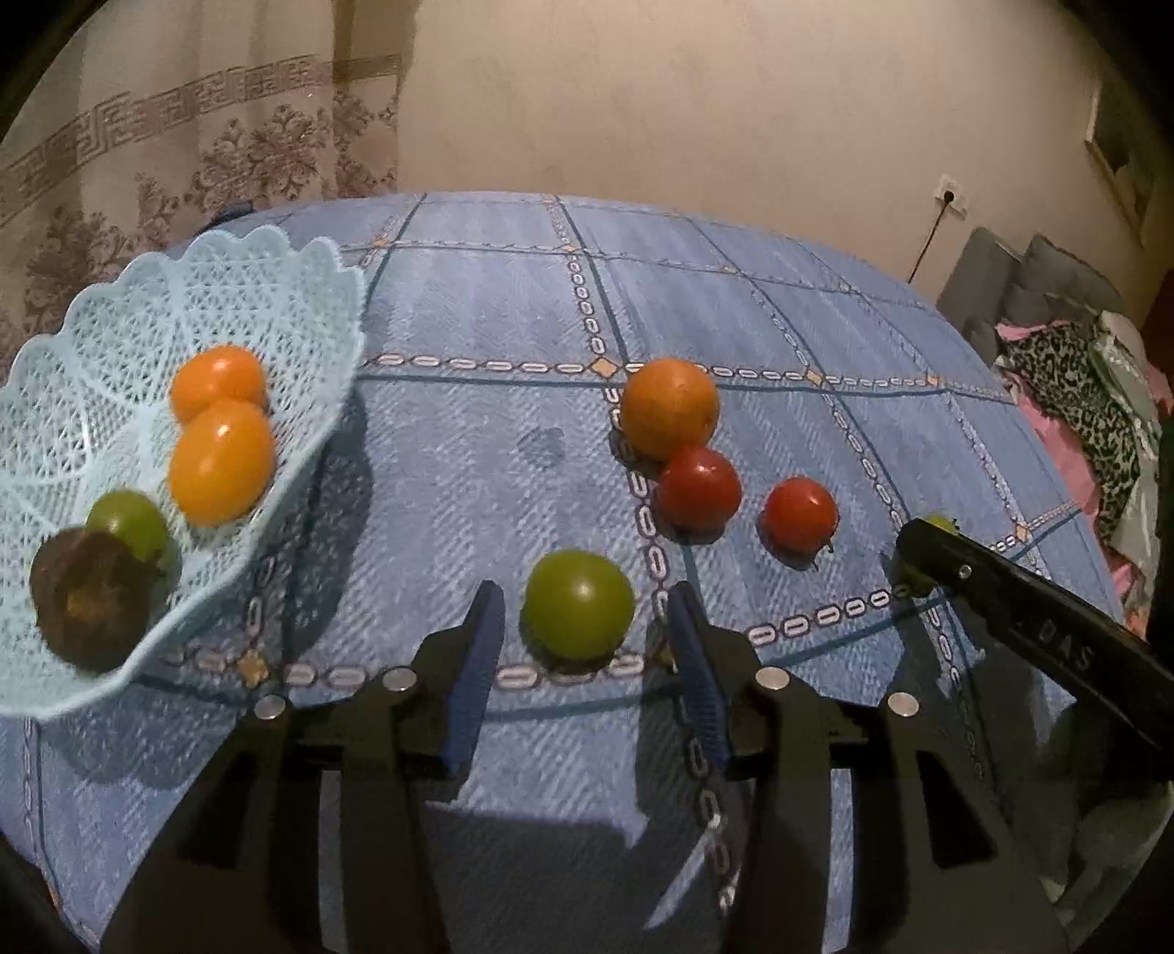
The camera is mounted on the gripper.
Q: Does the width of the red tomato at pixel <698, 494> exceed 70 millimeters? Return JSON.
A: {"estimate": false}
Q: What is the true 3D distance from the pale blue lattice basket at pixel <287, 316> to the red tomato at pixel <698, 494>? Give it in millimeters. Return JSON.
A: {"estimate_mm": 177}
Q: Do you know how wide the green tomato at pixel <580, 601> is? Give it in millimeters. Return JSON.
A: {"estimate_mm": 28}
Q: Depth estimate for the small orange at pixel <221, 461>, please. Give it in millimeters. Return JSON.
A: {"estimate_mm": 104}
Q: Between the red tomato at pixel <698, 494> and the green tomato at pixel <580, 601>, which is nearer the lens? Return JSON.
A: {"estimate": "green tomato"}
